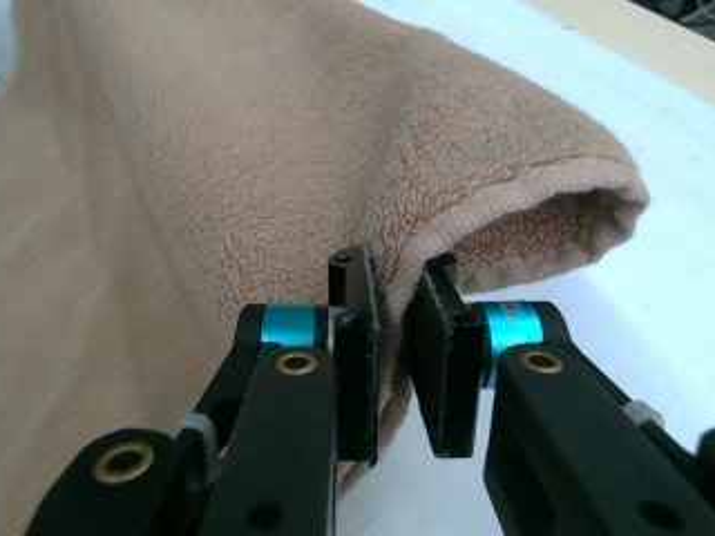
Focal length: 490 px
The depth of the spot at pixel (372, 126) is 0.161 metres.
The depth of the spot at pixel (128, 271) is 0.234 metres.
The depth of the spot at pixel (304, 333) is 0.082 metres.
